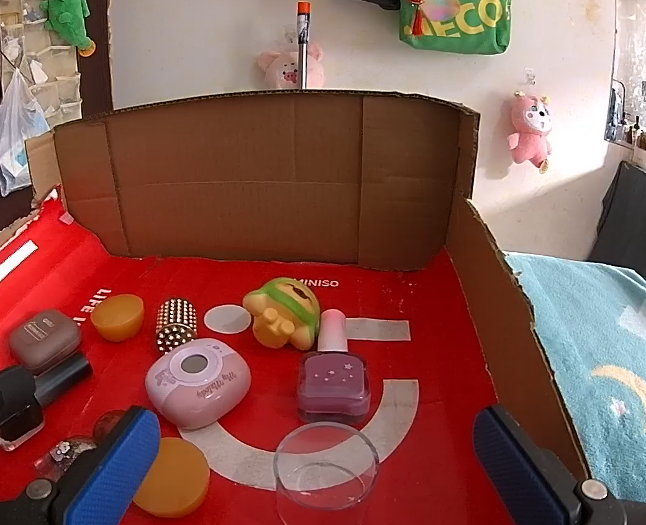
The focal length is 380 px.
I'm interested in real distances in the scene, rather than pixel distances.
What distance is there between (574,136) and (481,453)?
134.0 cm

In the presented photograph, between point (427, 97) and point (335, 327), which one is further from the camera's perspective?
point (427, 97)

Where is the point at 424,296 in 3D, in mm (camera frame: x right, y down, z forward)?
(73, 24, 266)

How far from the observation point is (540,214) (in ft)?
3.880

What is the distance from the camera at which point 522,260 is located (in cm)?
34.3

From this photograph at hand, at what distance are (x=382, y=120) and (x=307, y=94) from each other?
0.054m

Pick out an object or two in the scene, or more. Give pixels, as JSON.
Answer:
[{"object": "clear round glass cup", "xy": [327, 479]}]

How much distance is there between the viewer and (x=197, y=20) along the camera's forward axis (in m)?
0.997

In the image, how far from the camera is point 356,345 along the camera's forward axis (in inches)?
8.92

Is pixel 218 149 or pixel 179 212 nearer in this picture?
pixel 218 149

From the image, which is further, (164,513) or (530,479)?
(164,513)

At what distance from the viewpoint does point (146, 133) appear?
0.882ft

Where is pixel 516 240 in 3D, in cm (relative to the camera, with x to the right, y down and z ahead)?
(69.1, -9.0, 124.0)

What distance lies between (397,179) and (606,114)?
126.8 cm

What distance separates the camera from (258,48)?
3.404 ft

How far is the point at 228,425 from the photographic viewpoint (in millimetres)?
169

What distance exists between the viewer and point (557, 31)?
88.7 centimetres

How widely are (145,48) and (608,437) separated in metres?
1.436
